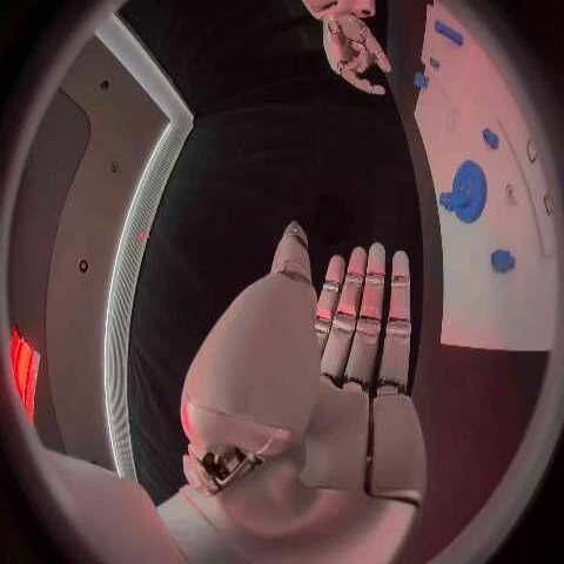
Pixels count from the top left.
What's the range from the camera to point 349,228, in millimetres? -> 588
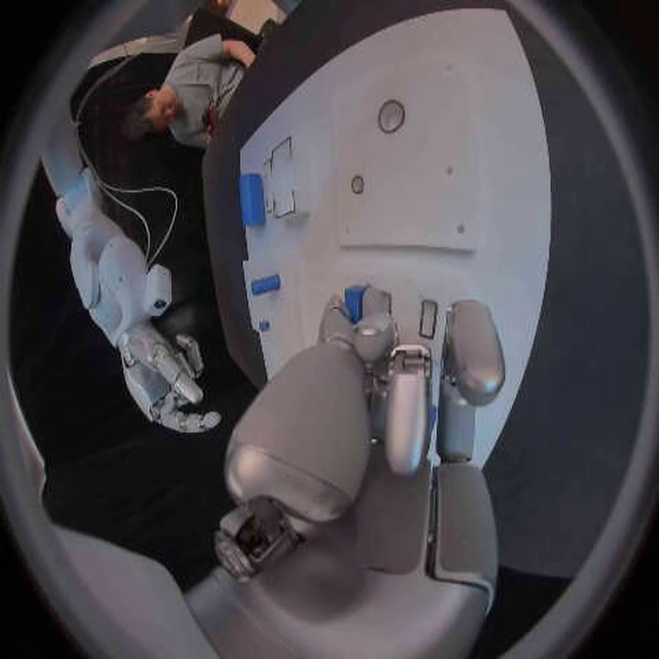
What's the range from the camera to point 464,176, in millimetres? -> 83
